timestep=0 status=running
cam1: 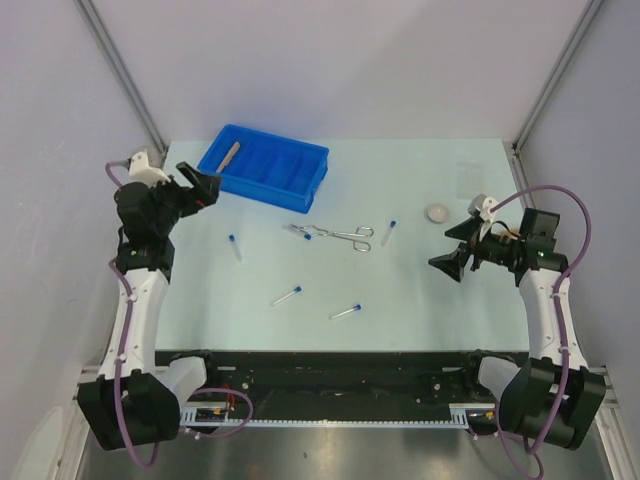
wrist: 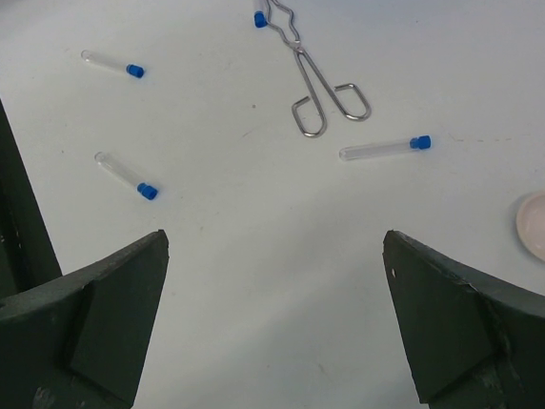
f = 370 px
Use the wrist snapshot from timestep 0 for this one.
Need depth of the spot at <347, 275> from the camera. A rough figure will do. Around 33 centimeters
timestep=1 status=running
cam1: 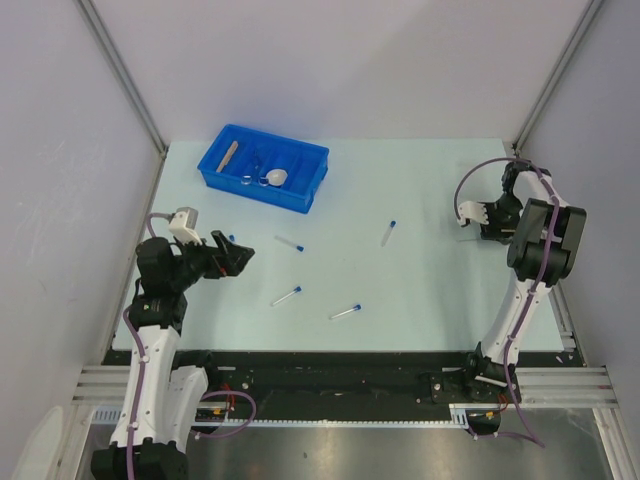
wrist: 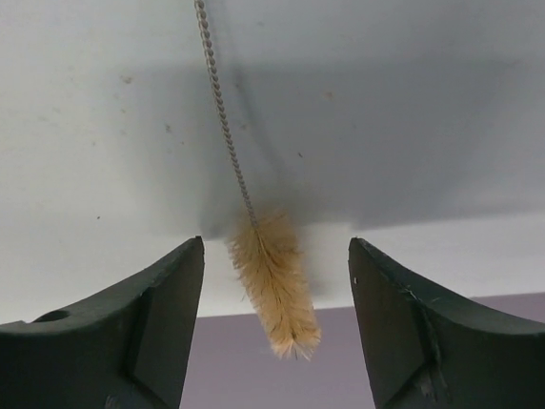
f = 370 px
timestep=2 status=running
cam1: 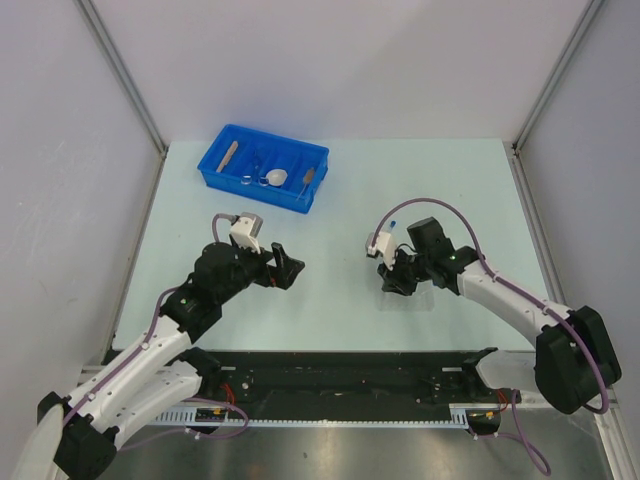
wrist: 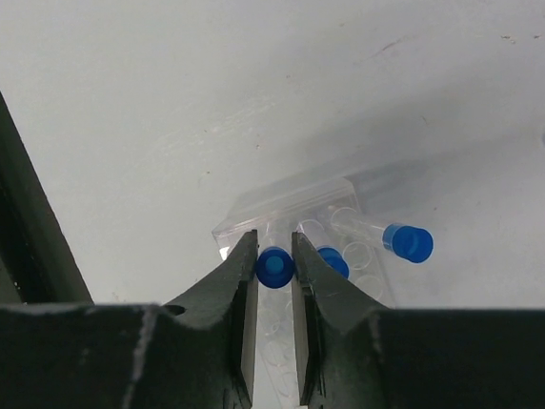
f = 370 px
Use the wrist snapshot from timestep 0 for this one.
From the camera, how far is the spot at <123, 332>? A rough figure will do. Around 11 centimeters
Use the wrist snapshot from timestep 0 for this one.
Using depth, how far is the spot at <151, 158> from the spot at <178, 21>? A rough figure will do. Around 20 centimeters
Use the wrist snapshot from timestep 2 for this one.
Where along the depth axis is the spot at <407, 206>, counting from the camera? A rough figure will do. Around 22 centimeters
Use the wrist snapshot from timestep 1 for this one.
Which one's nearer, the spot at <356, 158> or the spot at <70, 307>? The spot at <70, 307>
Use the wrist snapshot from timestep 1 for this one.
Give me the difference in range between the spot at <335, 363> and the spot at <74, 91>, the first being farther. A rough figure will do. Around 16 centimeters
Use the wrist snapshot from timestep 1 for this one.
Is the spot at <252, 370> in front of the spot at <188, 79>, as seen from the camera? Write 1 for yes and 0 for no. 0
